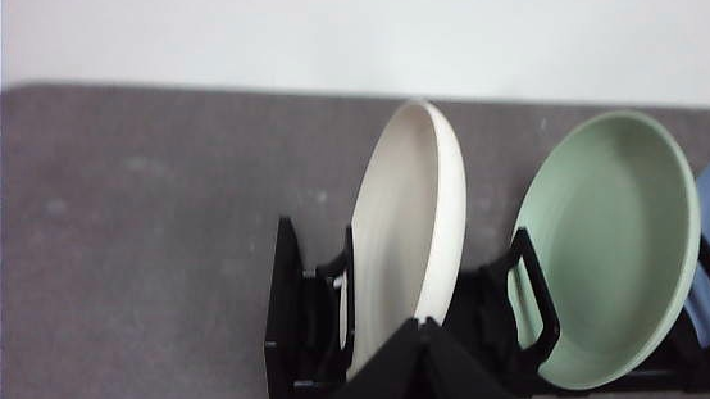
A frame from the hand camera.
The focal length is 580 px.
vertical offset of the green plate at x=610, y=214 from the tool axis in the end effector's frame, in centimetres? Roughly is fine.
Down 8cm
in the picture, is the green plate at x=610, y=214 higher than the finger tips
Yes
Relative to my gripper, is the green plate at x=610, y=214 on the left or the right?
Right
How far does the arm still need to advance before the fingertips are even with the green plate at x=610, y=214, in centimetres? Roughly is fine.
Approximately 29cm
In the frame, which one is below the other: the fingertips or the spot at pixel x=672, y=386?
The spot at pixel x=672, y=386
